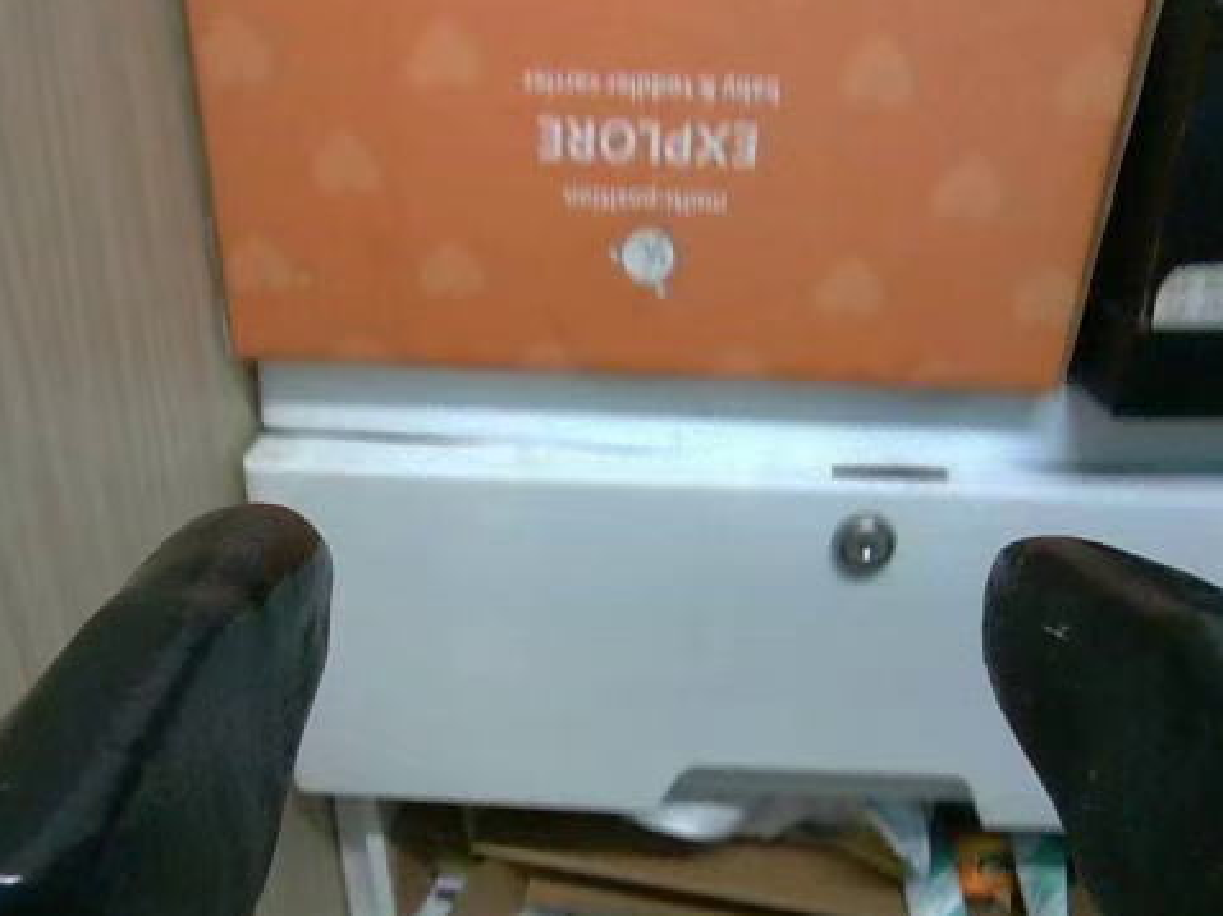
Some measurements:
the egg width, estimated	can't see any egg
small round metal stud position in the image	(866, 546)
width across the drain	not in the image
